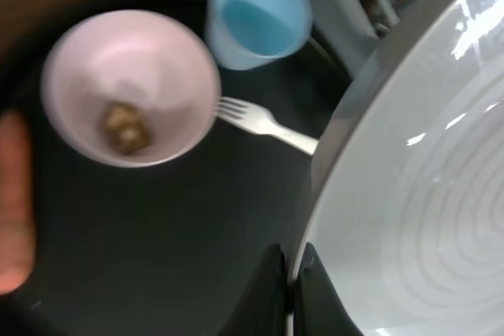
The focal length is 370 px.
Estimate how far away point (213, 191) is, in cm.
34.1
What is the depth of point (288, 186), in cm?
37.0
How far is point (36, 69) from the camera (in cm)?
29.2
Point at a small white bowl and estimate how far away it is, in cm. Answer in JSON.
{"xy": [131, 87], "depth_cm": 31.7}
